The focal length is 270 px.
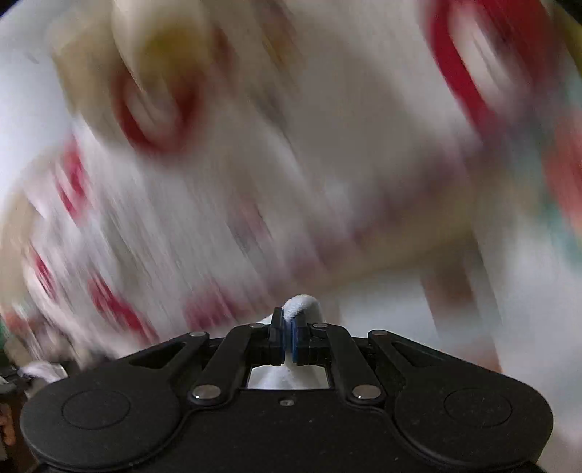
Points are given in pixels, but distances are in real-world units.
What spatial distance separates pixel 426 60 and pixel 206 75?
0.890 ft

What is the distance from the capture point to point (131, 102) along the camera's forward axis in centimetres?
33.4

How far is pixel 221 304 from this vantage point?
0.516 metres

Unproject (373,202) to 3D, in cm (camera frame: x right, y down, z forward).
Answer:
(10.8, -6.1, 31.9)

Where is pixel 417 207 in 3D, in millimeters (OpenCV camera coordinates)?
(158, -53, 295)

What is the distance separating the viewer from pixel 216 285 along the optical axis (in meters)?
0.491

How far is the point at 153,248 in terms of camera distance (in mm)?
481

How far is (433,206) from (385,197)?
61 millimetres

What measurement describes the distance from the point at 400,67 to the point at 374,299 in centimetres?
34.7

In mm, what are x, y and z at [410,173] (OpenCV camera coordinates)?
(144, -91, 281)

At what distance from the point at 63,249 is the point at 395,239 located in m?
0.848

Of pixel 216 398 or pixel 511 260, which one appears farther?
pixel 511 260

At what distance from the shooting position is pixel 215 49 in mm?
267

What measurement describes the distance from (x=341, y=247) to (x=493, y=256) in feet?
0.789

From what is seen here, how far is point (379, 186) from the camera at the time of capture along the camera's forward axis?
306 mm

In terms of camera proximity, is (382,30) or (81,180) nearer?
(382,30)

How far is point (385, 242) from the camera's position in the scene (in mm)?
357

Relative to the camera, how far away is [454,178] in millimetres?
254

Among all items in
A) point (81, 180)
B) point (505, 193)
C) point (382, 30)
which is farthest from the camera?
point (81, 180)

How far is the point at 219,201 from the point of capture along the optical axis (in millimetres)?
392

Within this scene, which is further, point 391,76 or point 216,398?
point 391,76

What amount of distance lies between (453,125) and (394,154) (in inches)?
3.14

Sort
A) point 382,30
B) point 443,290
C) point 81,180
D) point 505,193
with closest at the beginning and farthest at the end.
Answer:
point 382,30 < point 505,193 < point 443,290 < point 81,180
